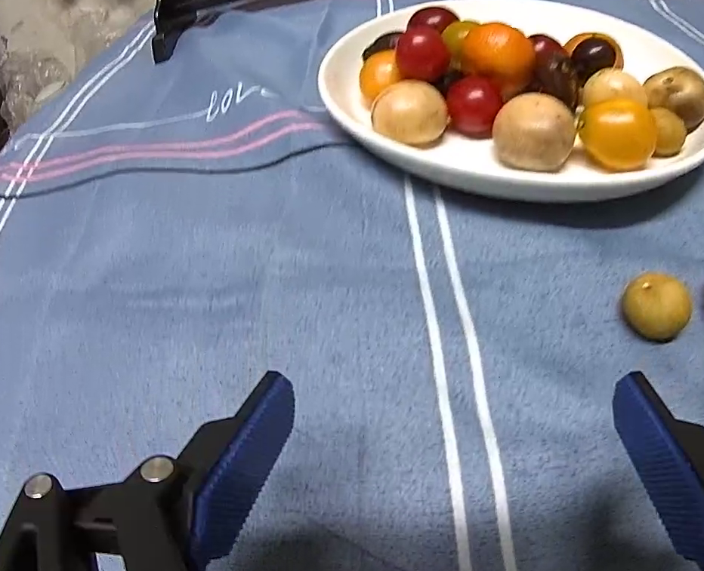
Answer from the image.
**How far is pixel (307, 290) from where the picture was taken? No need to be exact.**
19 cm from the camera.

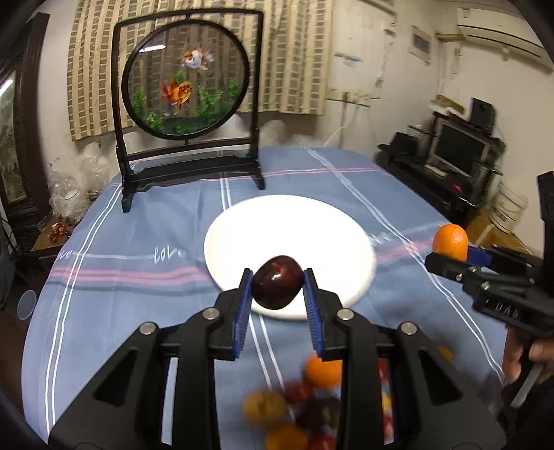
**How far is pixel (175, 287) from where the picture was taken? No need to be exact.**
26 cm from the camera.

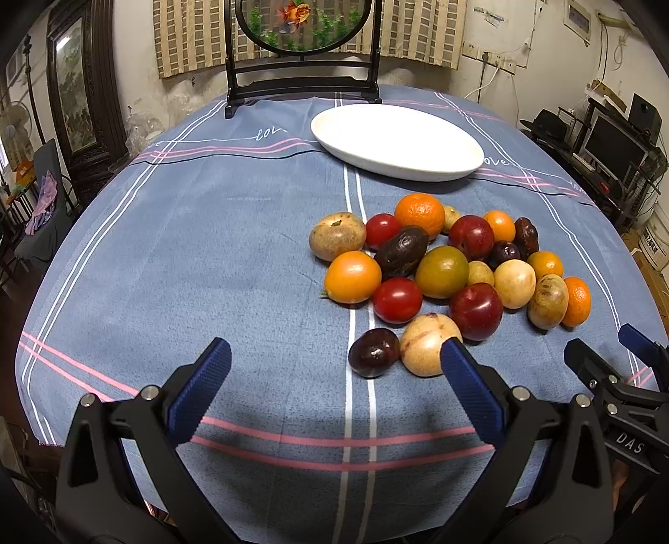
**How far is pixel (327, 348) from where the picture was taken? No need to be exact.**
16 cm from the camera.

